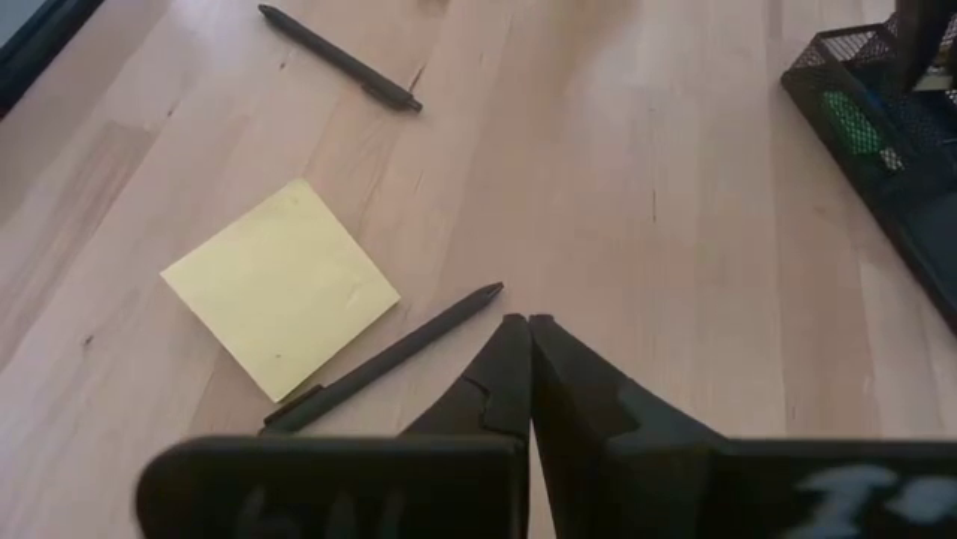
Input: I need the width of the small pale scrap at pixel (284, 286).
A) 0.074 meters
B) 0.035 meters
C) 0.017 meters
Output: A)
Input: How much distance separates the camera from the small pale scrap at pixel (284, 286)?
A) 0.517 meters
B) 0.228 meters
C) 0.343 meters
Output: B)
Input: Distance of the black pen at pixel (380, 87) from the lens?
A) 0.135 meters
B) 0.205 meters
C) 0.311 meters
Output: C)
